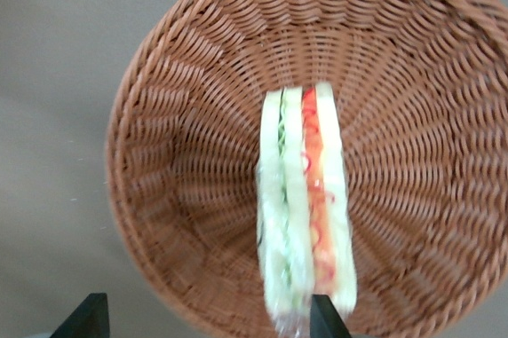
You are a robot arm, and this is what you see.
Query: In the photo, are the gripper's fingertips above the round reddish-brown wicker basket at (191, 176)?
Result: no
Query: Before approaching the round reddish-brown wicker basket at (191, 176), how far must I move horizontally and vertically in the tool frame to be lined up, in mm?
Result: left 25 mm, up 43 mm
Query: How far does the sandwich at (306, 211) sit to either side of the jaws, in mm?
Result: right 51 mm
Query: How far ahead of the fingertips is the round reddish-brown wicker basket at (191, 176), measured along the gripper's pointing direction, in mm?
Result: 125 mm
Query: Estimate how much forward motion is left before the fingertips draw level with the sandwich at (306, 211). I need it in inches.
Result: 1.3 in
